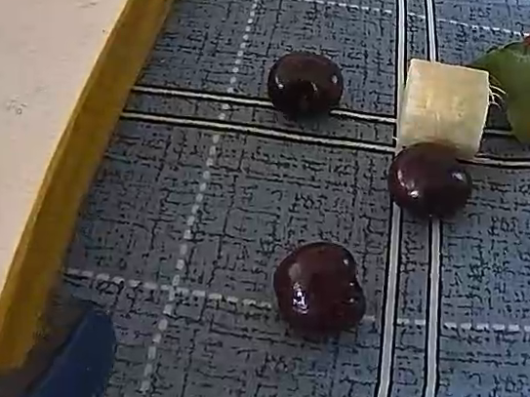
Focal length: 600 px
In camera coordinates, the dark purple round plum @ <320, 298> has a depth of 6.8 in.
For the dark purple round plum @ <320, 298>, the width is 1.0 in.
